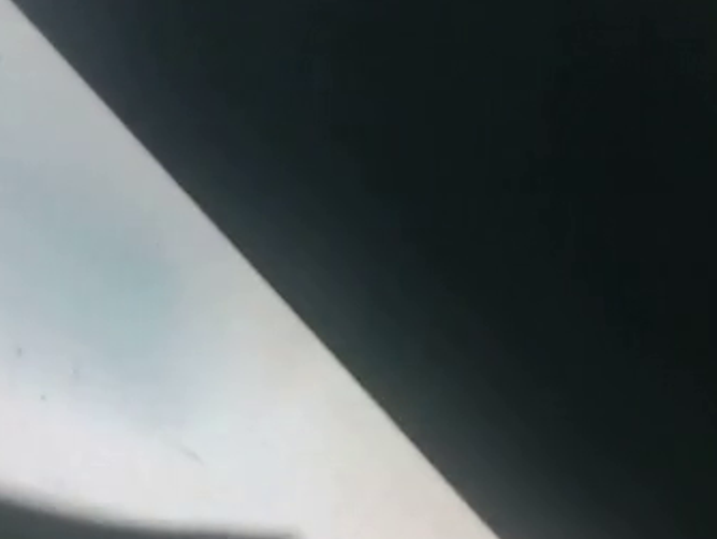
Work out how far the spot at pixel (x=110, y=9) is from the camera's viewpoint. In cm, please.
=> 17.4
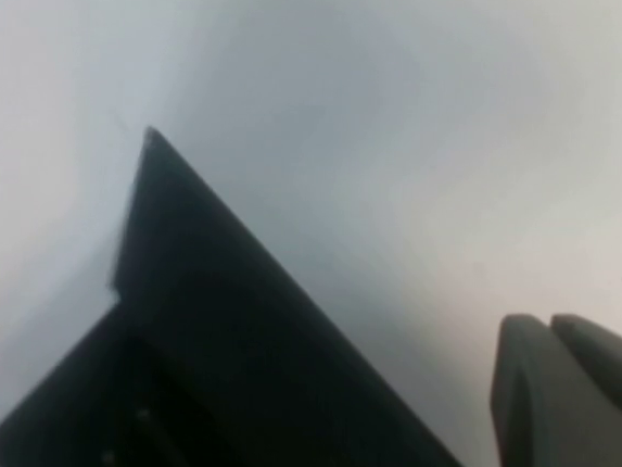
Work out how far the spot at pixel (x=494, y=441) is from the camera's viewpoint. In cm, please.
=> 17.9
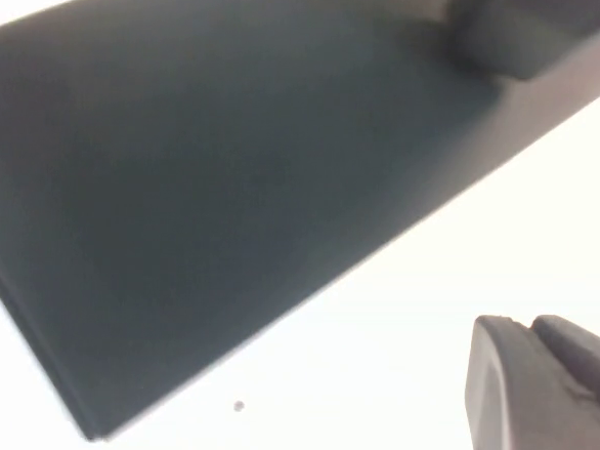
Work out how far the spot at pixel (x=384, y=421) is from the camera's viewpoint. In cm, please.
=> 14.0
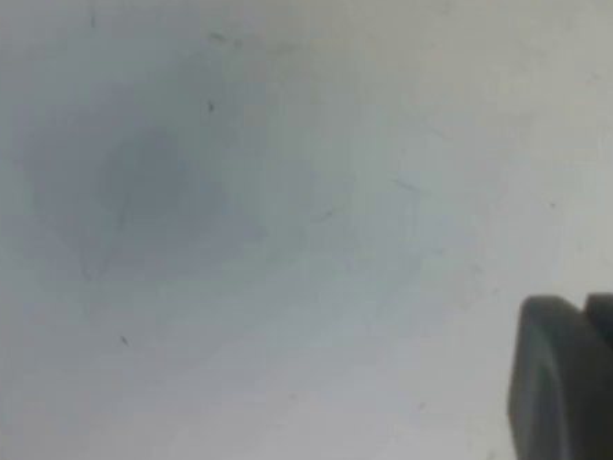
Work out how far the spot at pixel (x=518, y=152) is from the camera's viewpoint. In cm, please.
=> 26.3
